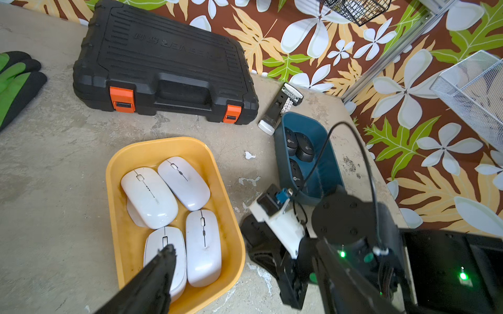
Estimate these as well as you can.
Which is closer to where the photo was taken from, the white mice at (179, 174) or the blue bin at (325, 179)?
Looks like the white mice.
